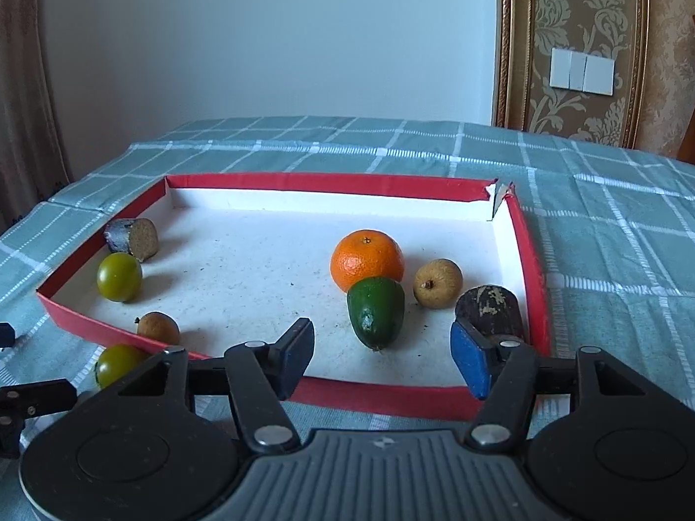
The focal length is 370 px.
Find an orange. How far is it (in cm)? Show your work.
Pixel: (366, 253)
Edge pixels: (330, 265), (401, 251)
Span in the image = √((401 − 330)² + (265 − 251)²) = 72 px
Physical span ≈ 4.3 cm
Distance = focal length × physical span ÷ span in the image = 370 × 4.3 ÷ 72 = 22.1 cm
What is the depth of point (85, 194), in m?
0.393
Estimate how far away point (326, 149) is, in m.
0.472
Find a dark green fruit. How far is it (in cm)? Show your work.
Pixel: (376, 300)
Edge pixels: (375, 277), (375, 350)
Span in the image = 350 − 277 = 73 px
Physical span ≈ 3.9 cm
Distance = focal length × physical span ÷ span in the image = 370 × 3.9 ÷ 73 = 19.8 cm
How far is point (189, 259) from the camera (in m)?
0.260
